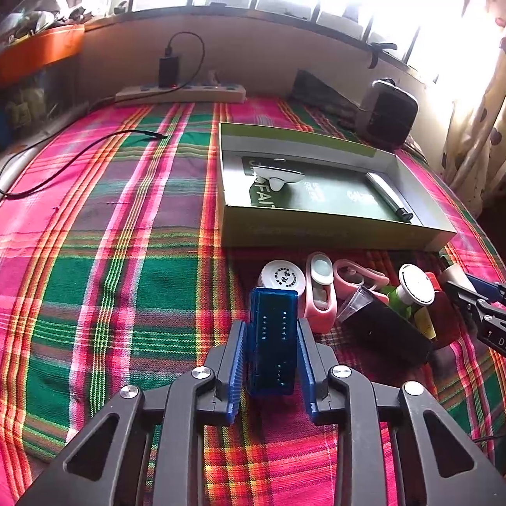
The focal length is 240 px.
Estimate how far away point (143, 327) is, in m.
0.12
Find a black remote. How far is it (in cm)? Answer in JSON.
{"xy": [389, 331], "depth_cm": 12.3}
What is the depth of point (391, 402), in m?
0.06
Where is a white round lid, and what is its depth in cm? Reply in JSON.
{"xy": [416, 288], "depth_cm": 13.9}
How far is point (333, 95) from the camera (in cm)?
43.5
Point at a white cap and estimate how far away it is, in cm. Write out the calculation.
Location: (282, 276)
Edges: (261, 270), (306, 282)
Size in the image = √((306 − 261)² + (282 − 270)²) = 47 px
Physical size ≈ 2.7 cm
Depth = focal length × physical size / size in the image = 240 × 2.7 / 47 = 13.8 cm
